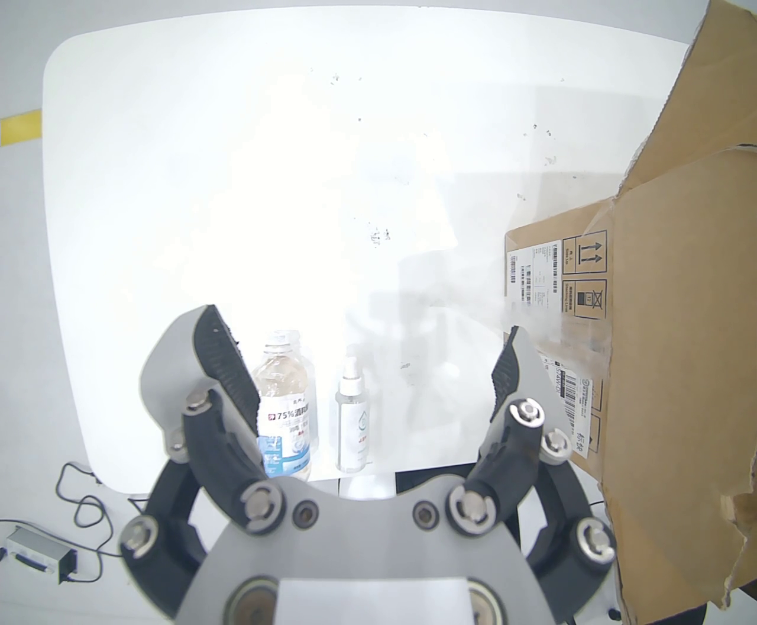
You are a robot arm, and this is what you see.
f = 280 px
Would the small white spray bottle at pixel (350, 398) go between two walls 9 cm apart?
Yes.
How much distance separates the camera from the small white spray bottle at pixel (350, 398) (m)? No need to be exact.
Close to 0.34 m.
